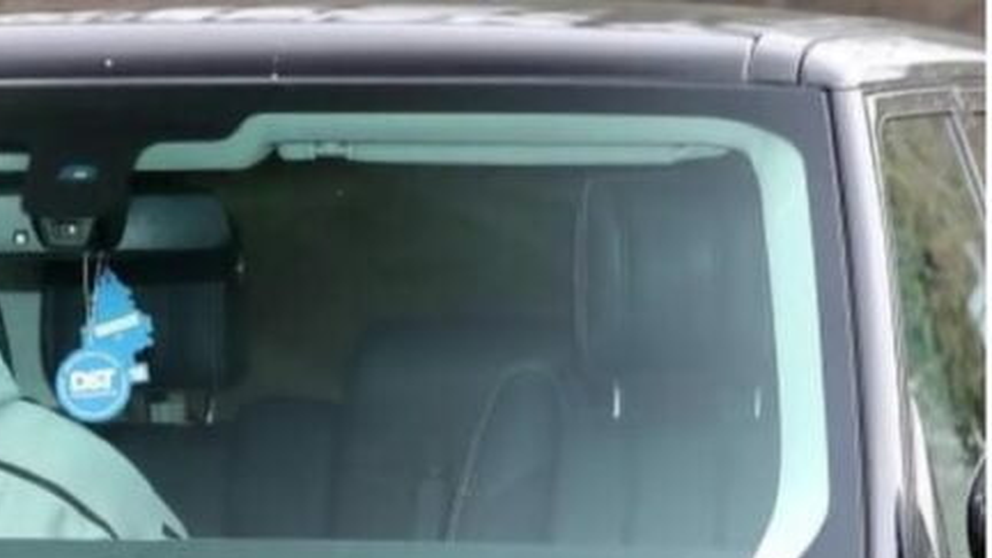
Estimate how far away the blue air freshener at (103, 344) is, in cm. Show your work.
Endpoints: (129, 285), (75, 420)
Real size ≈ 15.7 cm
Apparent size = sqrt((129 - 75)^2 + (420 - 285)^2) = 145 px
Focal length ≈ 10830 px
Distance = focal length * real size / apparent size = 10830 * 15.7 / 145 = 1172.6 cm
